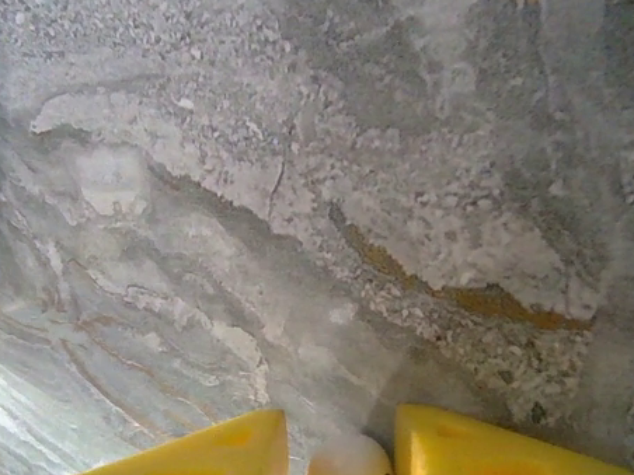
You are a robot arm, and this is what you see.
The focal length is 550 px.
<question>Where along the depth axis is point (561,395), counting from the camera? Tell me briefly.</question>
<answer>The camera sees point (561,395) at a depth of 2.9 inches.</answer>
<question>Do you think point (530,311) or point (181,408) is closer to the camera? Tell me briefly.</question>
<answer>Between point (530,311) and point (181,408), the lens is nearest to point (530,311).</answer>
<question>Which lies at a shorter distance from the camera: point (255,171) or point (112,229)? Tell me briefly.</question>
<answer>Depth-wise, of point (255,171) and point (112,229), the nearer is point (255,171).</answer>
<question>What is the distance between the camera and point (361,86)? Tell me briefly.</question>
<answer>From where the picture was taken, point (361,86) is about 3.0 inches away.</answer>
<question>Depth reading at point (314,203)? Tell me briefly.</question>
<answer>Point (314,203) has a depth from the camera of 3.4 inches.</answer>
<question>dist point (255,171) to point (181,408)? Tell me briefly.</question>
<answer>The estimated distance from point (181,408) to point (255,171) is 2.7 inches.</answer>
